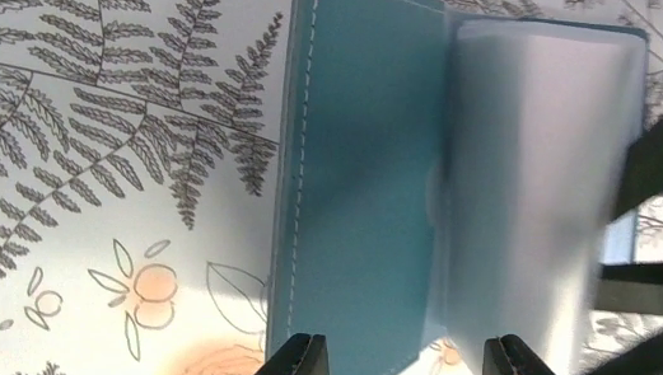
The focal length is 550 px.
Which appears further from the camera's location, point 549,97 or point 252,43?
point 252,43

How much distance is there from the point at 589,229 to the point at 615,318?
0.104m

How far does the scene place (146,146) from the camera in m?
0.145

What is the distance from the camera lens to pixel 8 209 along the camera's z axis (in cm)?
13.8

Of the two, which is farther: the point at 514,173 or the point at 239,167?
the point at 239,167

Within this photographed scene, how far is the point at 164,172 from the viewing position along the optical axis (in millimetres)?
148

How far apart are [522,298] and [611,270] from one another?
0.030 m

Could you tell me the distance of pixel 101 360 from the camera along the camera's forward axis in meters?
0.151

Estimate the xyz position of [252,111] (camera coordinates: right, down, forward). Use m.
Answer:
(-0.021, -0.021, 0.152)

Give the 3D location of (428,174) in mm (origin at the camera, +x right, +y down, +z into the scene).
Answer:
(27, -4, 148)

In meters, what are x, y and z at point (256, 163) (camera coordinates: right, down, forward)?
(-0.020, -0.007, 0.155)

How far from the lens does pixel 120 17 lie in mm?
138

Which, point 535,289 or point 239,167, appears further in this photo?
point 239,167

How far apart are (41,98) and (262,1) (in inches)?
2.29

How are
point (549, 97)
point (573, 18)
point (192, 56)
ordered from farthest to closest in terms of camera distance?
1. point (573, 18)
2. point (192, 56)
3. point (549, 97)

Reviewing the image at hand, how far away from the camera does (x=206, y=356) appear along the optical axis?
15.9cm

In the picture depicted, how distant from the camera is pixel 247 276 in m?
0.159

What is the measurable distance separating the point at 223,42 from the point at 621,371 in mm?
118

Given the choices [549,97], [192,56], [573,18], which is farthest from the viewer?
[573,18]

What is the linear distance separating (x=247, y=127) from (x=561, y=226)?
86mm

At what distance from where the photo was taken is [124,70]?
0.461ft

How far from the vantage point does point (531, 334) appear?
0.130 meters
